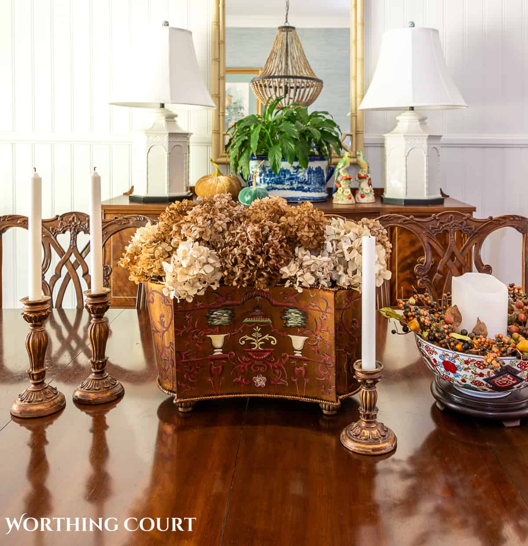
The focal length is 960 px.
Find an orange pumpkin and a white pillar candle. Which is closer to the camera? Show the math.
Orange pumpkin: pixel (218, 184), depth ≈ 356.8 cm
White pillar candle: pixel (369, 303), depth ≈ 196.9 cm
Comparison: 196.9 < 356.8
Closer: white pillar candle
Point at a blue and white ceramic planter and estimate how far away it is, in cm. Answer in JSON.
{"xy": [294, 178], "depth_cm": 357.8}
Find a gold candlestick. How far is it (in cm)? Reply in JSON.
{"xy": [36, 352], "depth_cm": 208.4}
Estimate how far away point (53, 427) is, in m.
2.05
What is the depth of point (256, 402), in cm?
213.0
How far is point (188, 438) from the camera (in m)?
2.02
